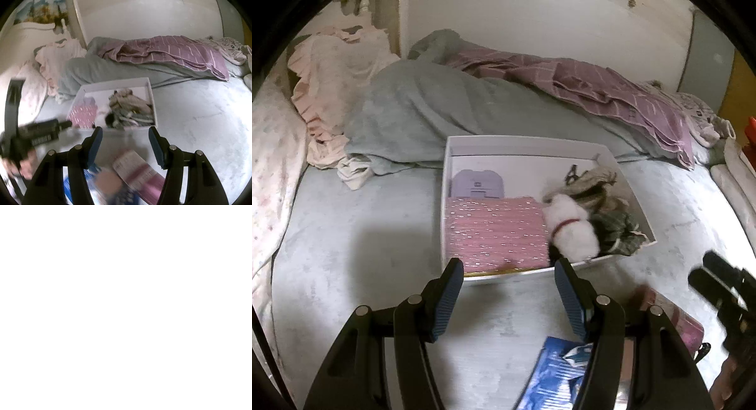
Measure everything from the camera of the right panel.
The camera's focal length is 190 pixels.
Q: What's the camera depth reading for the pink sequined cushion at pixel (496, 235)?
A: 182 mm
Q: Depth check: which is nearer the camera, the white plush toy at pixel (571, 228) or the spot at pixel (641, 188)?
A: The white plush toy at pixel (571, 228)
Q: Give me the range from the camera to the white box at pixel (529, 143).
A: 282 mm
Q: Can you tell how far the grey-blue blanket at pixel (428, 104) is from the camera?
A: 231 mm
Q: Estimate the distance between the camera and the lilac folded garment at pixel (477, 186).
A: 227 mm
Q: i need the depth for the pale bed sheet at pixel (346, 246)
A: 191 mm
